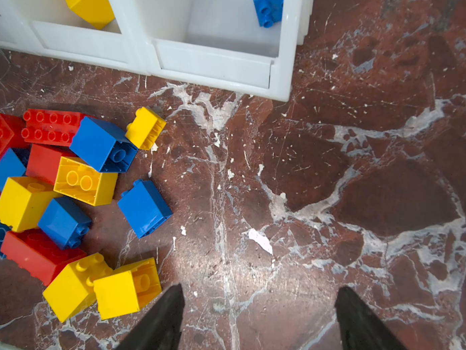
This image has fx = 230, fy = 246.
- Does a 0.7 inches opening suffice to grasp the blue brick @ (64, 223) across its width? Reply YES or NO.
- NO
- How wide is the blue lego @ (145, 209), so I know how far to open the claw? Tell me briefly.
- That'd be about 1.4 inches.
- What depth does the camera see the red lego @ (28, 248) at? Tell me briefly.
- About 8.3 inches.
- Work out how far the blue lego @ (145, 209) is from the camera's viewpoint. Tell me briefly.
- Depth: 8.1 inches.
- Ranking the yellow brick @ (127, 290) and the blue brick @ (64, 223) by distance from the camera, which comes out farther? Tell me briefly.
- The blue brick is farther.
